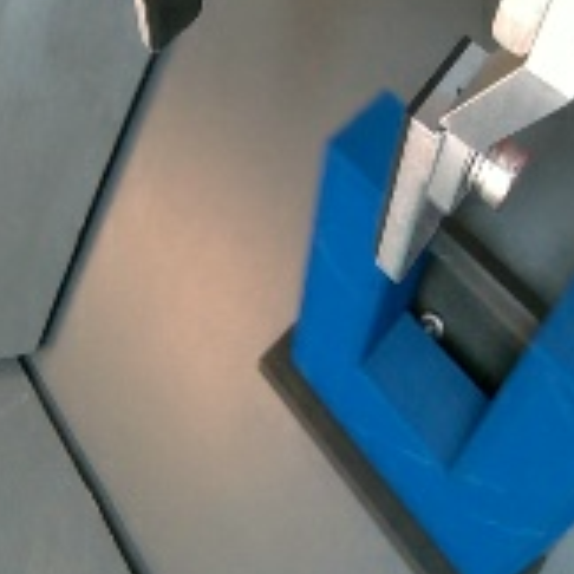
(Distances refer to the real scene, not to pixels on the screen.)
how far is it pixel (33, 511) to pixel (12, 434)
Reply in plain English.

Straight line: 0.044 m.

Pixel (33, 511) vs pixel (387, 504): is the first one nearer the camera? Write 1 for yes and 0 for no.

0

How far from the camera would you say pixel (12, 434) is? Reply in plain English.

0.359 m from the camera.

Need depth of pixel (441, 320) from the camera. Reply in plain English.

Maybe 0.235 m.

